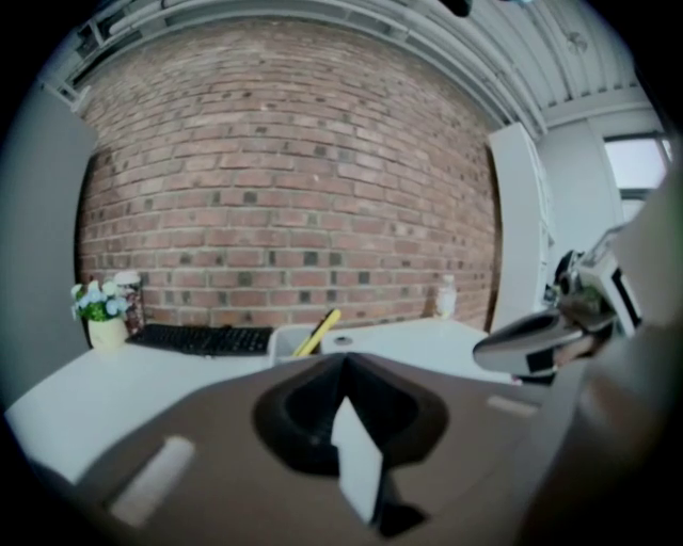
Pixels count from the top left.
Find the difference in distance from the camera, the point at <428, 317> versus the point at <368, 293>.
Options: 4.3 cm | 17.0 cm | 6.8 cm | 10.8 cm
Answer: 10.8 cm
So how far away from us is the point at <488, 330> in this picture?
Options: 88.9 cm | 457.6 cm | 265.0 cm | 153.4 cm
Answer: 88.9 cm
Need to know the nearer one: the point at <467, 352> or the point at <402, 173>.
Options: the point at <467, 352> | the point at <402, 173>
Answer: the point at <467, 352>
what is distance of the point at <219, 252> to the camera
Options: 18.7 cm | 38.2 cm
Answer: 38.2 cm
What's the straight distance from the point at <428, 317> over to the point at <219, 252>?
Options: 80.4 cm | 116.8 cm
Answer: 80.4 cm
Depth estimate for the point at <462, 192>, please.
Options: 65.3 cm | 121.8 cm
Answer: 65.3 cm
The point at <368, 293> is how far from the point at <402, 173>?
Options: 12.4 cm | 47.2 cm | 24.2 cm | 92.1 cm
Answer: 47.2 cm
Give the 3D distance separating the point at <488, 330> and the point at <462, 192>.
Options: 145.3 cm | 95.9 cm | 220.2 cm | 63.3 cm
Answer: 95.9 cm
